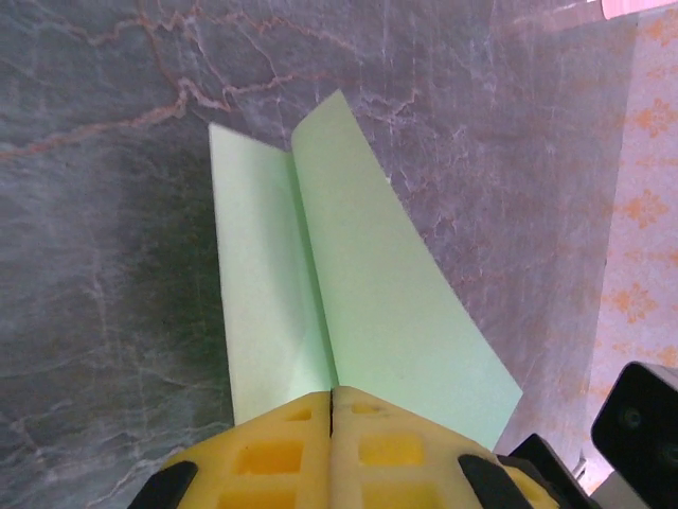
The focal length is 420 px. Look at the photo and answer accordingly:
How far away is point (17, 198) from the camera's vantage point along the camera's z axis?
0.077 metres

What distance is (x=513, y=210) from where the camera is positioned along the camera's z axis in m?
0.280

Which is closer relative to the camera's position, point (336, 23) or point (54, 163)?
point (54, 163)

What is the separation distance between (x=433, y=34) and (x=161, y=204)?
5.78 inches

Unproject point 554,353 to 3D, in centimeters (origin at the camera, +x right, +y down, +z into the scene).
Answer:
(21.8, 9.7, 40.9)

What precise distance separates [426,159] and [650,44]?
685 millimetres

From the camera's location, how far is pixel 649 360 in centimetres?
59.3

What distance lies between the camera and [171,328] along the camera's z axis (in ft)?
0.337

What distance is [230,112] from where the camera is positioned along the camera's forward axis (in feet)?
0.359

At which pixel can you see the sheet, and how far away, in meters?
[360,308], 0.104 meters

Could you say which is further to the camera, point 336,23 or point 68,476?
point 336,23

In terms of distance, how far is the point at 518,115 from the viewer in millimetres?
269

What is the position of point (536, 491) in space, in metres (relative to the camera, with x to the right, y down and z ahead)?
(0.076, 0.088, 0.155)

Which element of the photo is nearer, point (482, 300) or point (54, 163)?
point (54, 163)

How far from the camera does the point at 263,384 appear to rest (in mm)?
106

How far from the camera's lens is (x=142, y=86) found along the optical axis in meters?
0.092

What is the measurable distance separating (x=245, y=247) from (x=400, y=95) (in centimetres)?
10.1
